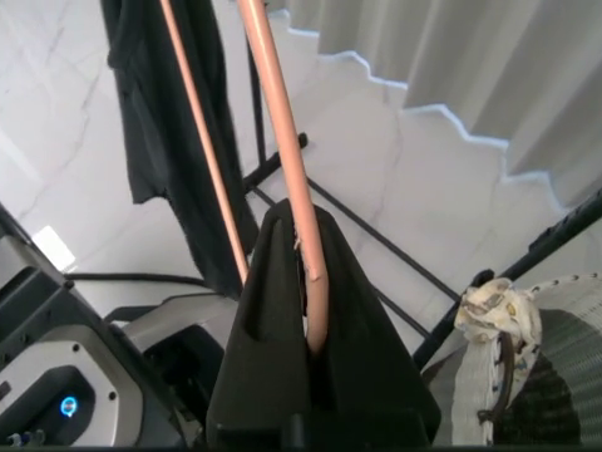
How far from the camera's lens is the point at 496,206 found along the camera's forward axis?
132.8cm

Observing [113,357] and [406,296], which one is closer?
[113,357]

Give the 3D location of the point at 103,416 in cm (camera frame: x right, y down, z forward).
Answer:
(-18.0, 17.4, 35.1)

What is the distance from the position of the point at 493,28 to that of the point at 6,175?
1.613 m

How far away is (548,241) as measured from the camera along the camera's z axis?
696 millimetres

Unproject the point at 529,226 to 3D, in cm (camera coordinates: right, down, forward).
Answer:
(68.9, 0.2, 129.8)

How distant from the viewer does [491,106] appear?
1319mm

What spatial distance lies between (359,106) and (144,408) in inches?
52.75

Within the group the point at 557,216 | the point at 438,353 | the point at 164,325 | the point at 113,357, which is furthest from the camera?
the point at 557,216

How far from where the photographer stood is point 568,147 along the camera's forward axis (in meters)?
1.237

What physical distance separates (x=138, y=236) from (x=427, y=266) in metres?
0.879

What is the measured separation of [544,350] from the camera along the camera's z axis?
945mm

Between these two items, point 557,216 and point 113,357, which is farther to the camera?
point 557,216

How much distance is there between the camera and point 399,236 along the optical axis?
49.98 inches

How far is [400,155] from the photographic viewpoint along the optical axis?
141.3cm

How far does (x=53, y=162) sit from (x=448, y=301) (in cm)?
136.3

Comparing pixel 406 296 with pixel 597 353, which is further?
pixel 406 296

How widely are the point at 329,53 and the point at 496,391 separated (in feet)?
4.523

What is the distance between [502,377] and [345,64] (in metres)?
1.310

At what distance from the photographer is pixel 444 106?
1474 mm

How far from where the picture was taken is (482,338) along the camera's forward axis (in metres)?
0.661

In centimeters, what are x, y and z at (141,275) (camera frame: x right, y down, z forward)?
(-47.9, 14.8, 116.6)

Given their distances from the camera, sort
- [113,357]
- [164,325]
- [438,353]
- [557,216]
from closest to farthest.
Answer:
1. [113,357]
2. [164,325]
3. [438,353]
4. [557,216]
